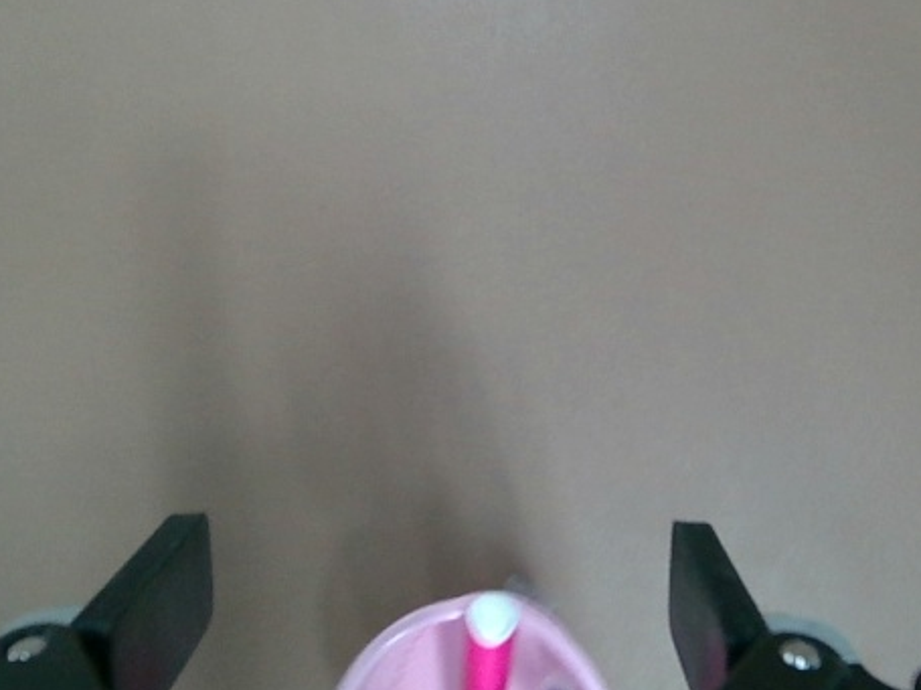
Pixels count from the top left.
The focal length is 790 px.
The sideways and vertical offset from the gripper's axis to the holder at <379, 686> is 1.1 in to the left and 3.6 in down.
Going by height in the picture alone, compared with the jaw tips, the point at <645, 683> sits lower.
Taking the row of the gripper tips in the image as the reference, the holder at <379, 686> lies below it.
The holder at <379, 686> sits 10.0 in from the camera.
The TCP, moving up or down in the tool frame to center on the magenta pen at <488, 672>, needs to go 3.4 in down.
